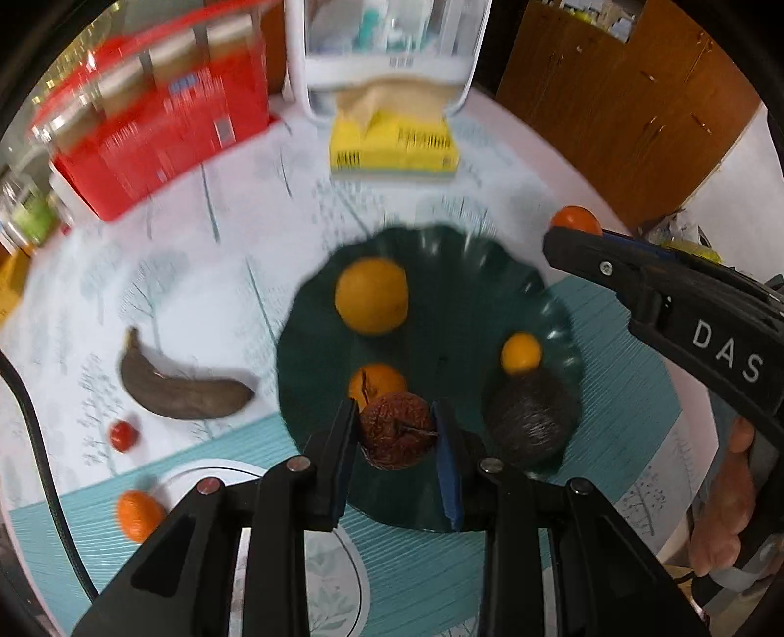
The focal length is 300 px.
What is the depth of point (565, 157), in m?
1.329
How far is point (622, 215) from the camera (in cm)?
119.3
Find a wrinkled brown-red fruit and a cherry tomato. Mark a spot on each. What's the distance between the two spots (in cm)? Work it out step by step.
Wrinkled brown-red fruit: pixel (396, 425), depth ≈ 10.4 cm
Cherry tomato: pixel (575, 217), depth ≈ 10.1 cm
Gap in the image plane ≈ 11.0 cm
Depth gap = 10.4 - 10.1 = 0.3 cm
Straight-line distance = √(gap in the image plane² + depth gap²) = √(11.0² + 0.3²) = 11.0 cm
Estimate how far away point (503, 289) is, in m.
0.243
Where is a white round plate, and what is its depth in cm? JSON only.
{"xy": [336, 575], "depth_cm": 16.3}
